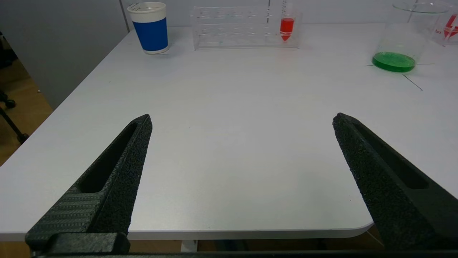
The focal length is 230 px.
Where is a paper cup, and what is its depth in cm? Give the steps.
Pixel: (147, 13)
Edges: (135, 29), (166, 27)
Apparent size = √((166 - 135)² + (29 - 27)²) = 31 px
True size ≈ 6.4 cm
Depth = focal length · true size / apparent size = 230 · 6.4 / 31 = 47.5 cm
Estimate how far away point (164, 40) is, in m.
0.509
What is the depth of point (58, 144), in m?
0.308
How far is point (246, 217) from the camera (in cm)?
22.3
